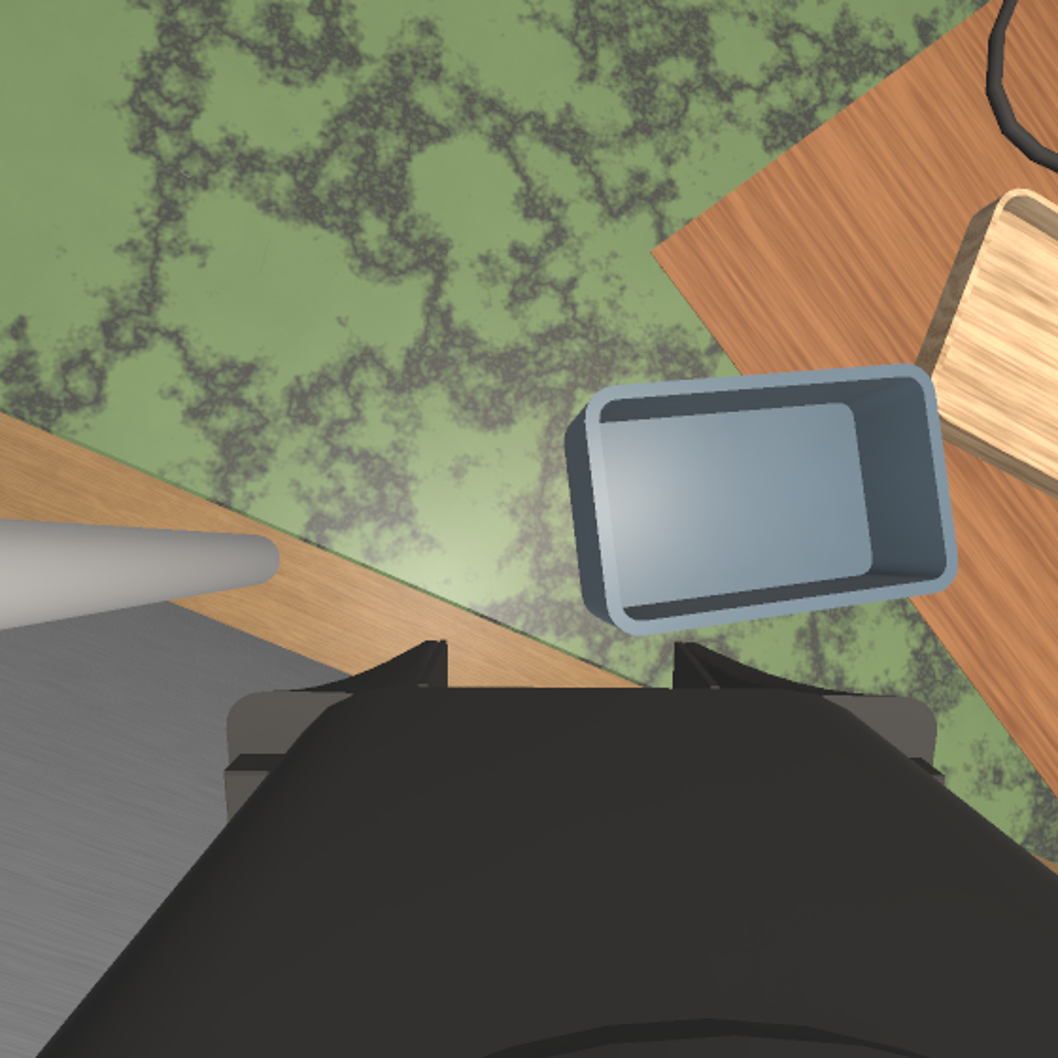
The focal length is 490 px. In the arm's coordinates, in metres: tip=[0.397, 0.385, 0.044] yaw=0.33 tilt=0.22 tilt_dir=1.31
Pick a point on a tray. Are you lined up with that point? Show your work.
Tray: at (758, 495)
Going straight down, the gripper lands at: (527, 624)
Gap right in the picture ~ 0.112 m
Gap up in the picture ~ 0.061 m
Picture right, in the arm's axes = (cos(yaw), sin(yaw)) = (cos(0.33), sin(0.33)) = (0.946, 0.324)
Picture up, in the arm's axes = (-sin(yaw), cos(yaw)) = (-0.324, 0.946)
Move = gap right * picture right + gap up * picture up = 0.112 * (0.946, 0.324) + 0.061 * (-0.324, 0.946) = (0.086, 0.094) m
Goal = tip + move = (0.397, 0.385) + (0.086, 0.094) = (0.483, 0.479) m
Length of the move = sqrt(0.086**2 + 0.094**2) = 0.127 m
Lined up (within 0.02 m)? 0.127 >= 0.02, so no
